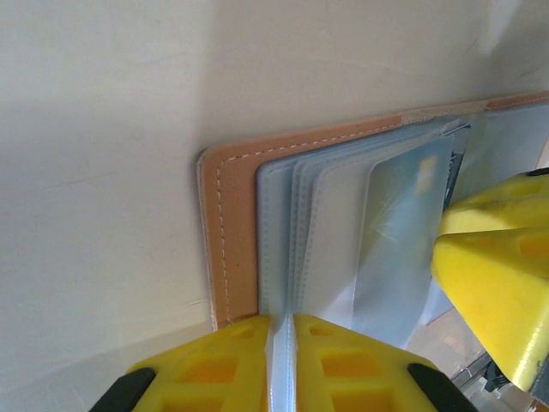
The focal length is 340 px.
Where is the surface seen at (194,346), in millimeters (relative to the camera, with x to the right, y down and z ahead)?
(-18, 31, 73)

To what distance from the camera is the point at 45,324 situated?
66 millimetres

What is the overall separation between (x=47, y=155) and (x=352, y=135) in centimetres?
6.7

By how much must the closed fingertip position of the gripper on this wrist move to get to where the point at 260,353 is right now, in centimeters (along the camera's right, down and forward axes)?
(-0.5, -0.4, -2.4)

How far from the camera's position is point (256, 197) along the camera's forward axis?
0.076 m

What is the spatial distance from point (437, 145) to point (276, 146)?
56 mm

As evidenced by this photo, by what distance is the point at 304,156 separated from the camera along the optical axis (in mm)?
78

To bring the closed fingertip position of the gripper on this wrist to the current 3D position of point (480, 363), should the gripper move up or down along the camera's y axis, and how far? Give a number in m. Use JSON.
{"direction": "down", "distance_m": 0.107}

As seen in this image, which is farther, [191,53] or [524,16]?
[524,16]

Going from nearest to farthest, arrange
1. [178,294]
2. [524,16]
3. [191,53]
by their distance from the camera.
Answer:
[191,53], [178,294], [524,16]

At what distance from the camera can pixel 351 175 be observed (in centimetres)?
8.3

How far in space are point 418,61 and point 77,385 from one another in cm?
11.9

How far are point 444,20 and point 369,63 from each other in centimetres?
3.0

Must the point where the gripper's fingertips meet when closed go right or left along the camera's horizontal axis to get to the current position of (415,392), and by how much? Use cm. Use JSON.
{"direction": "right", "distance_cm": 2.2}

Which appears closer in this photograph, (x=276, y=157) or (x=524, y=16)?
(x=276, y=157)

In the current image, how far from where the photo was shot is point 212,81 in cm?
6.5

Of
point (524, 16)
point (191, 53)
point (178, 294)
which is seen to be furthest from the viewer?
point (524, 16)

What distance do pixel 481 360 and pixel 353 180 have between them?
299 millimetres

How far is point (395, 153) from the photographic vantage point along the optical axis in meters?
0.091

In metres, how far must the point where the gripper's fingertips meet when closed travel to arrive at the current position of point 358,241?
0.033

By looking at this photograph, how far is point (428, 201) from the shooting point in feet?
0.362

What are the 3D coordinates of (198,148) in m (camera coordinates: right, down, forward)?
(-0.015, -0.011, 0.069)

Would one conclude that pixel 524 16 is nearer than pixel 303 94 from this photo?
No

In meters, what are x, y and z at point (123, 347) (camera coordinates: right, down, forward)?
(-0.035, 0.033, 0.078)

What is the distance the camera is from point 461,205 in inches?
4.72

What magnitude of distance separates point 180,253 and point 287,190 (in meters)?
0.028

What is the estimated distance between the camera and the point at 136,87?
58mm
